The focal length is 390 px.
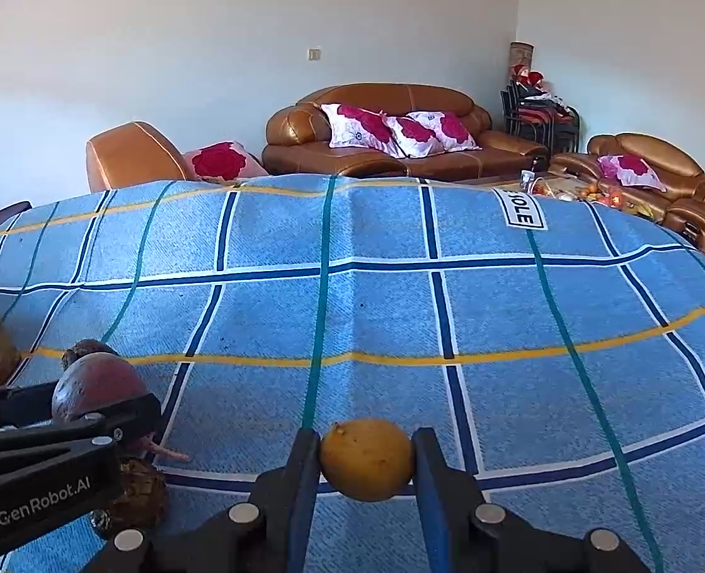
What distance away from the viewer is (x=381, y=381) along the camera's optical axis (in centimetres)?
19.9

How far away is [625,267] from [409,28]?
10.938ft

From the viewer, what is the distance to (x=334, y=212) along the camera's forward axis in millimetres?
288

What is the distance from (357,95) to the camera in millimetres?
2556

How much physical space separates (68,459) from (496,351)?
0.696 feet

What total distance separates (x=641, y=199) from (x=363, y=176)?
1929 millimetres

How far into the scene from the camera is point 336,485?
0.10 meters

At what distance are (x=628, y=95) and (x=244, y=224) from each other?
13.325 ft

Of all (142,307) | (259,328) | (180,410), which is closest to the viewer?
(180,410)

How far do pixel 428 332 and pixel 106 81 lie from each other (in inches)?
99.39

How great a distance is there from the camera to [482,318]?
232mm

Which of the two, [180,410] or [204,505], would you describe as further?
[180,410]

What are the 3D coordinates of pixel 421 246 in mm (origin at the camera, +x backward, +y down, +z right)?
(-274, -29, 49)

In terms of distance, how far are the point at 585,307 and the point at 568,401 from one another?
3.24 inches

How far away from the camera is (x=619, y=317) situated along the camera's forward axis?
0.22 m

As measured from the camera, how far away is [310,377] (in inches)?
8.01

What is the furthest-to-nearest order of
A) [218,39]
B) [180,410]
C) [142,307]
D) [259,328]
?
[218,39] → [142,307] → [259,328] → [180,410]

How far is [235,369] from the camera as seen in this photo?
210 millimetres

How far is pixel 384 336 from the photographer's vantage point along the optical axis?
228 mm

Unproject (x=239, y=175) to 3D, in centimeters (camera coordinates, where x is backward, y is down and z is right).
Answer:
(-182.8, -56.5, -55.9)

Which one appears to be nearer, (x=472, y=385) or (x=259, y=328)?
(x=472, y=385)

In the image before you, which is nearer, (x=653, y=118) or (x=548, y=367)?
(x=548, y=367)

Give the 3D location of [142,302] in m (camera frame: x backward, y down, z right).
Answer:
(-0.265, 0.008, -0.161)
